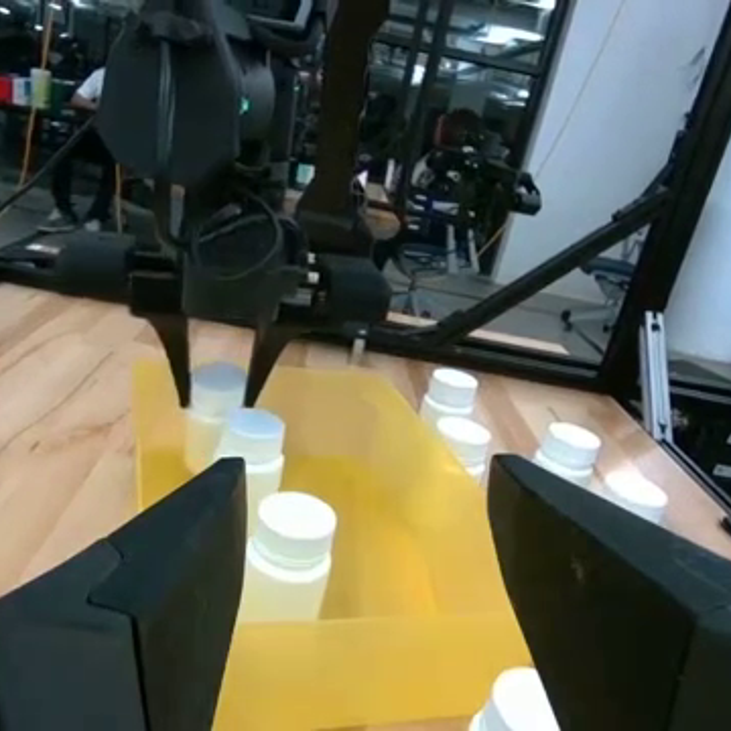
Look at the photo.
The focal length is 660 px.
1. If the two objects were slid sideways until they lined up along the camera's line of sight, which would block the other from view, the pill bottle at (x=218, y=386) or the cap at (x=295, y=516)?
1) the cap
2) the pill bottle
1
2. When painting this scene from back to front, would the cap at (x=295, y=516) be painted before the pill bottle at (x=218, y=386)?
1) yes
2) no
2
